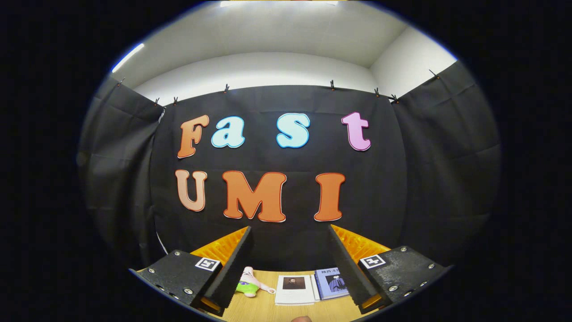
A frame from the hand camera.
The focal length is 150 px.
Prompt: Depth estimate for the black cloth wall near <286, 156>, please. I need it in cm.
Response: 84.7 cm

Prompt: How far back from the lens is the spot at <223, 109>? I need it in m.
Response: 0.932 m

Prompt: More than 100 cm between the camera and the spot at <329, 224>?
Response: no

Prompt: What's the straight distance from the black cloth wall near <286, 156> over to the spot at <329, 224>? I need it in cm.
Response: 51.4 cm

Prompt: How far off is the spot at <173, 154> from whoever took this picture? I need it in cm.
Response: 86.1 cm

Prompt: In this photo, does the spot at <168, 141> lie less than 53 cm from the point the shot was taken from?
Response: no

